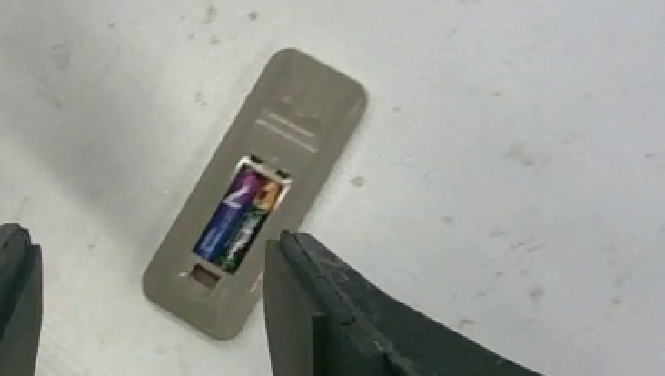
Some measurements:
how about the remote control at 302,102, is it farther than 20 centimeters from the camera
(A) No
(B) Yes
(B)
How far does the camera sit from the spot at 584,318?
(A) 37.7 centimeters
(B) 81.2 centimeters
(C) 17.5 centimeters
(A)
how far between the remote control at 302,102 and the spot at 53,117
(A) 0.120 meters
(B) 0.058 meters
(A)
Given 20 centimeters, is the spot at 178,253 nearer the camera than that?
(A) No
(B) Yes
(A)
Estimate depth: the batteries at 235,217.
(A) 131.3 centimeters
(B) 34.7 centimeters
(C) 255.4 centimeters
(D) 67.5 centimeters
(B)
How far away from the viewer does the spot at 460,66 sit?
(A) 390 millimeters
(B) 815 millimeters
(A)
